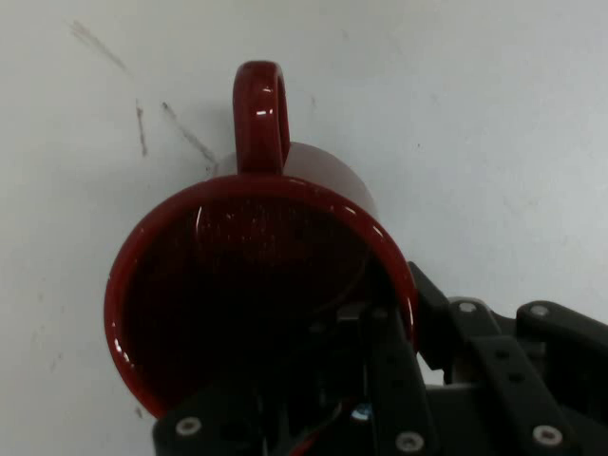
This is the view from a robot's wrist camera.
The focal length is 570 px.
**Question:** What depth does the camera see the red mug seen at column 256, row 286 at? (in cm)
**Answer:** 23.9 cm.

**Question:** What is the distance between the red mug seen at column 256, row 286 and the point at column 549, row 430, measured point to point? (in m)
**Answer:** 0.156 m.

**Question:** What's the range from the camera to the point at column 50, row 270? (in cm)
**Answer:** 31.6 cm.

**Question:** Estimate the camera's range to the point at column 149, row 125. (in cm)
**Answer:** 30.1 cm.

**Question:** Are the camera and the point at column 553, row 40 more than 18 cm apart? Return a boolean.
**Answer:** True

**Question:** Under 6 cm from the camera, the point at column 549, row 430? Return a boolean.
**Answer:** False

